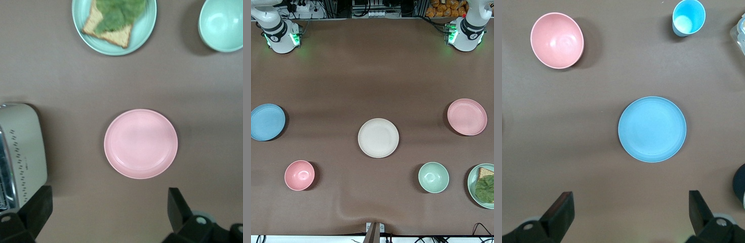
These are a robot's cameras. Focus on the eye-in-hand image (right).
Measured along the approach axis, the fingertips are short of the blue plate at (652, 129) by 43.0 cm.
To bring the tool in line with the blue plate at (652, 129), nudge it right.
